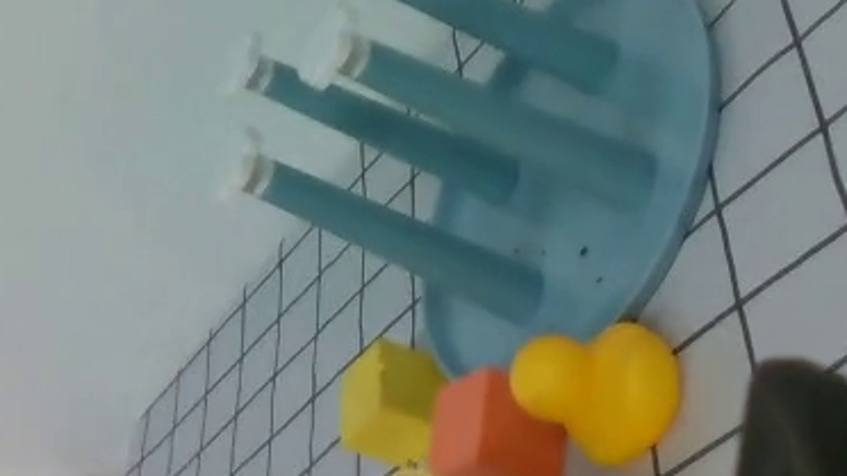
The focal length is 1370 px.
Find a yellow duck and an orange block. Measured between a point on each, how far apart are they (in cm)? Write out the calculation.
Yellow duck: at (611, 388), depth ≈ 38.2 cm
Orange block: at (490, 452), depth ≈ 40.4 cm
Gap in the image plane ≈ 3.8 cm
Depth gap = 40.4 - 38.2 = 2.2 cm
Distance = √(gap in the image plane² + depth gap²) = √(3.8² + 2.2²) = 4.4 cm
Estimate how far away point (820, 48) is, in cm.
38.5
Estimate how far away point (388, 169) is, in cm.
59.0
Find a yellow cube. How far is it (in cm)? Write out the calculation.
Location: (395, 381)
Edges: (374, 456), (403, 346)
Apparent span = √((403 - 374)² + (456 - 346)²) = 114 px
Actual span ≈ 3.9 cm
Distance = focal length × actual span / apparent span = 1370 × 3.9 / 114 = 46.9 cm
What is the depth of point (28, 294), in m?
0.693
